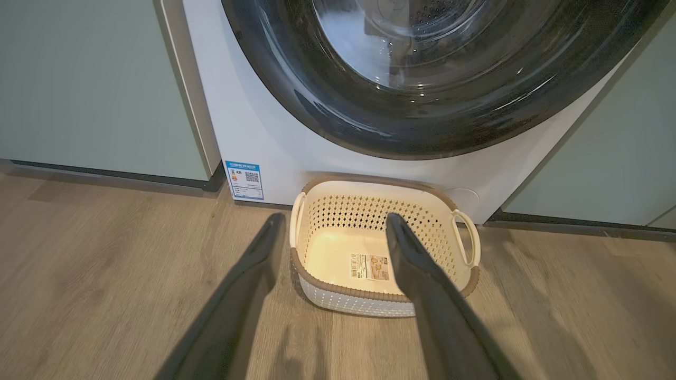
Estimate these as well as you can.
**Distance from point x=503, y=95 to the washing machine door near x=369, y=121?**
17.9 cm

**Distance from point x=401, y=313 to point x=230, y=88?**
43.9 cm

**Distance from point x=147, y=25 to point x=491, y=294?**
73.2 cm

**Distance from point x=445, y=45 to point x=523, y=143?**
22.5 cm

